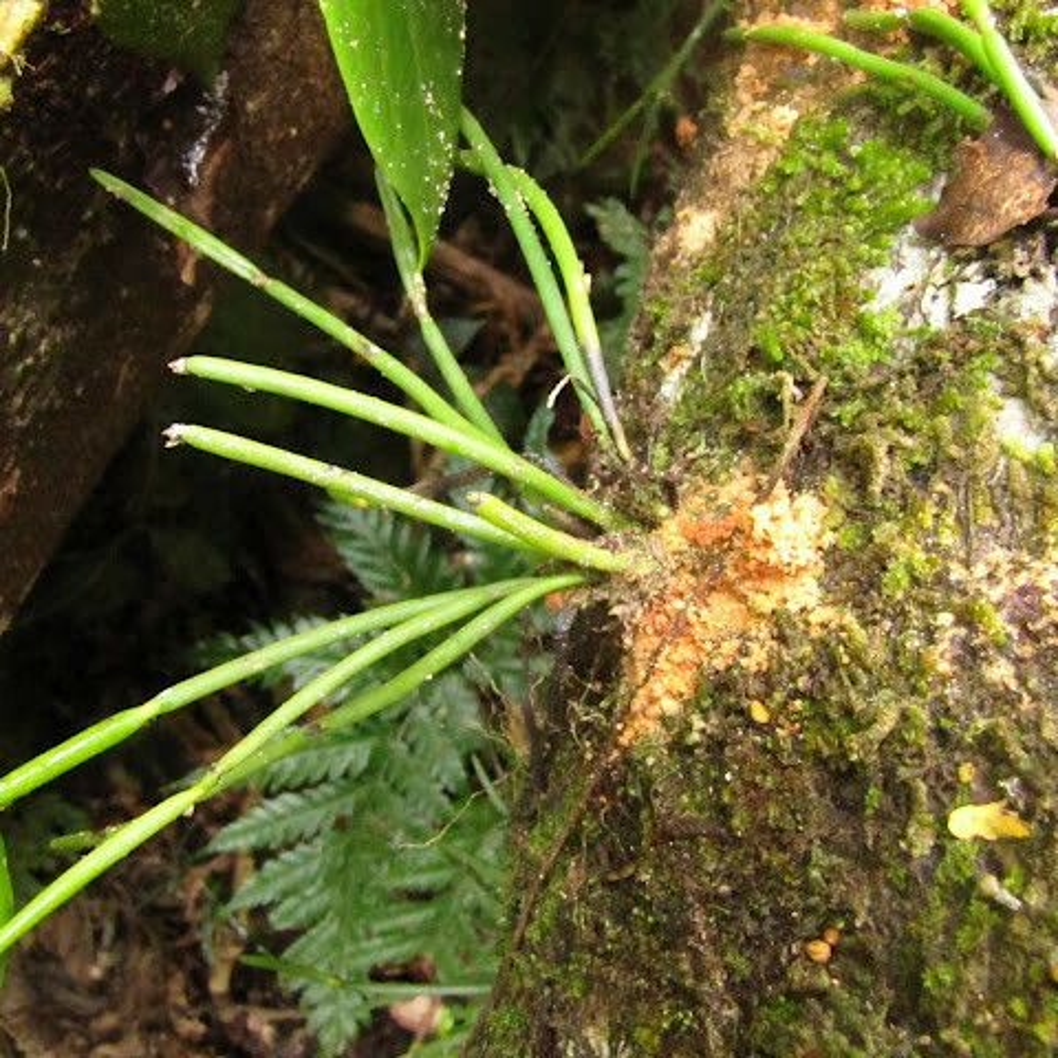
> Measure the green needle-like stem seen at (402,424) for me, longest side.
(A) 9.3 centimetres
(B) 22.3 centimetres
(C) 14.4 centimetres
A
> Based on this photo, what's the distance between the dead leaf seen at (986,823) and the green needle-like stem seen at (402,424)?
(A) 8.5 centimetres
(B) 13.4 centimetres
(C) 33.0 centimetres
(D) 21.0 centimetres
B
> How wide should I open the fingers to get around the green needle-like stem seen at (402,424) (cm)?
0.5 centimetres
> How wide do my fingers need to spread to hold the dead leaf seen at (986,823) (cm)?
0.7 centimetres
> Length of the twig seen at (796,433)?
(A) 0.7 centimetres
(B) 2.7 centimetres
(C) 1.3 centimetres
(D) 5.3 centimetres
B
> will need to grip the twig seen at (796,433), how wide is it
In cm, please.
0.3 centimetres
> Along whichever side is longest, how long is the dead leaf seen at (986,823)?
(A) 2.7 centimetres
(B) 1.5 centimetres
B
> For this image, determine the depth of the twig seen at (796,433).
(A) 32.4 centimetres
(B) 18.1 centimetres
A
